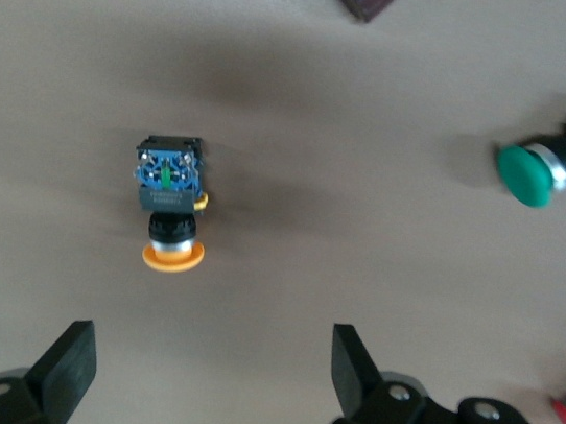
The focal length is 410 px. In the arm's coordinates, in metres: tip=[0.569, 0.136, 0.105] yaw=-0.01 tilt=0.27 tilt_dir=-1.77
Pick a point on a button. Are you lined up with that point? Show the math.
Button: at (168, 205)
Spot straight below the gripper: (234, 211)
Gap right in the picture ≈ -0.035 m
Gap up in the picture ≈ 0.019 m
Picture right, in the arm's axes = (cos(yaw), sin(yaw)) = (cos(-0.01), sin(-0.01)) = (1.000, -0.010)
Picture up, in the arm's axes = (-sin(yaw), cos(yaw)) = (0.010, 1.000)
Move = gap right × picture right + gap up × picture up = -0.035 × (1.000, -0.010) + 0.019 × (0.010, 1.000) = (-0.035, 0.019) m
Target = tip + move = (0.569, 0.136) + (-0.035, 0.019) = (0.534, 0.155) m
Length of the move = √((-0.035)² + 0.019²) = 0.040 m
Lined up (within 0.02 m)? 0.040 ≥ 0.02, so no
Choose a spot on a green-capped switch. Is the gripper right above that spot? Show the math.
Green-capped switch: at (532, 173)
Spot straight below the gripper: (234, 211)
Gap right in the picture ≈ 0.168 m
Gap up in the picture ≈ 0.038 m
Picture right, in the arm's axes = (cos(yaw), sin(yaw)) = (cos(-0.01), sin(-0.01)) = (1.000, -0.010)
Picture up, in the arm's axes = (-sin(yaw), cos(yaw)) = (0.010, 1.000)
Move = gap right × picture right + gap up × picture up = 0.168 × (1.000, -0.010) + 0.038 × (0.010, 1.000) = (0.168, 0.036) m
Target = tip + move = (0.569, 0.136) + (0.168, 0.036) = (0.737, 0.172) m
Length of the move = √(0.168² + 0.036²) = 0.172 m
Lined up (within 0.02 m)? 0.172 ≥ 0.02, so no
